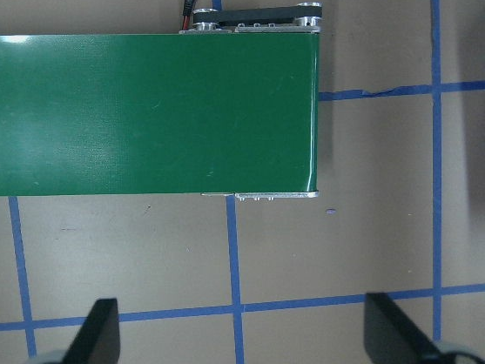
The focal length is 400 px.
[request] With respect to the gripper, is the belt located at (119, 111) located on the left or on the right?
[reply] Left
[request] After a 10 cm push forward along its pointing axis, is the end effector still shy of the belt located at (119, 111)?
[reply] Yes
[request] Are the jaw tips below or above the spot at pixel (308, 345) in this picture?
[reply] Above
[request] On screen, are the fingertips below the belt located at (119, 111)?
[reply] Yes
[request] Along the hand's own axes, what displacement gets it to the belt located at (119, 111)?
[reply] 9.6 cm left, 7.8 cm up, 22.4 cm forward
